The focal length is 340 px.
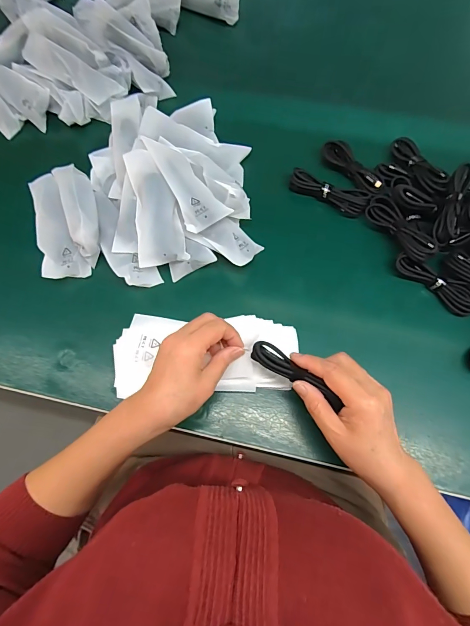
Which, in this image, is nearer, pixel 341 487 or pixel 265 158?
pixel 341 487

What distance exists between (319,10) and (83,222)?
567mm

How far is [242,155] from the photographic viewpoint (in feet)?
1.601

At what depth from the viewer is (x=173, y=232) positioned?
0.421 m

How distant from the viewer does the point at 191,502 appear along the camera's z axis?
9.35 inches

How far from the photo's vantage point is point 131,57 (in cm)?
53.8

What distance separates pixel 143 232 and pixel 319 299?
0.240 meters

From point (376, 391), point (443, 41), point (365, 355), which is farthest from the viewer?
point (443, 41)

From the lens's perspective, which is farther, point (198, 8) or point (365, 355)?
point (198, 8)

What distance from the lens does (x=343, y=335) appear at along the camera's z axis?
421mm

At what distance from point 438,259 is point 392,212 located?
0.284 feet

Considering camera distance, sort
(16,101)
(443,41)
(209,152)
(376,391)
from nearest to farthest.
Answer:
(376,391)
(209,152)
(16,101)
(443,41)

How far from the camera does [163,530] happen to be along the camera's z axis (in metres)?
0.216

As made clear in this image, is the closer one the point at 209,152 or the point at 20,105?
the point at 209,152

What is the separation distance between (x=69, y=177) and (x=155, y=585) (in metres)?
0.467

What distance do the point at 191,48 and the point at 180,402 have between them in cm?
61.1

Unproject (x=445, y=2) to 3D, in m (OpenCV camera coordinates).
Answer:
(0.372, -0.550, 0.598)

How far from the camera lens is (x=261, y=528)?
0.228 metres

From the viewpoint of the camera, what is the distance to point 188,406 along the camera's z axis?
0.317 metres

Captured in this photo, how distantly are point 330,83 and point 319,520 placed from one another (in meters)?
0.632

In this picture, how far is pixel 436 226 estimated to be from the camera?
42.7 cm

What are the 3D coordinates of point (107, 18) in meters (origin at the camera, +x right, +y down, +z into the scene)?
(-0.204, -0.470, 0.538)

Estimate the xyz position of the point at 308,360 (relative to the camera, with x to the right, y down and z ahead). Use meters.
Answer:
(0.072, 0.047, 0.332)
